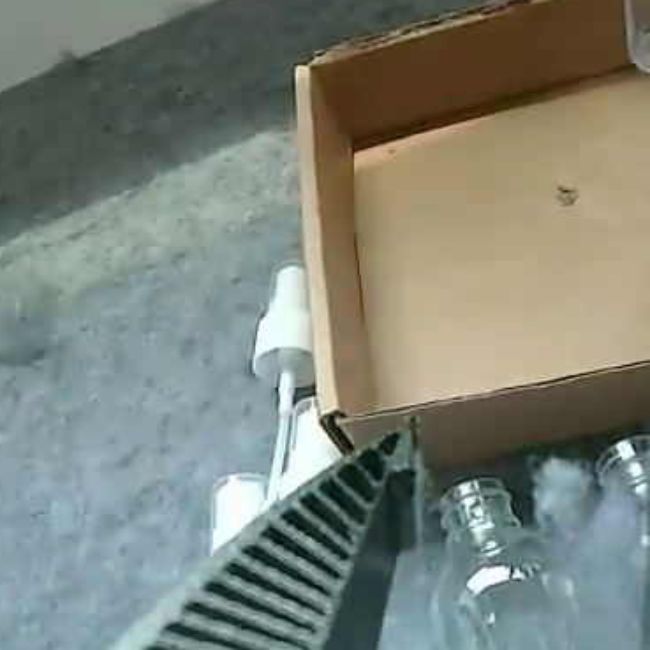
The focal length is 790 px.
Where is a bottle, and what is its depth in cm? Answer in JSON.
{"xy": [502, 612], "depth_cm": 20.9}
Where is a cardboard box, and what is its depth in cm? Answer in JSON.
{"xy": [562, 242], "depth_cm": 26.9}
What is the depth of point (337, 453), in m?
0.23
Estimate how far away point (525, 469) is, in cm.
22.8
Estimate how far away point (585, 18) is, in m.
0.29
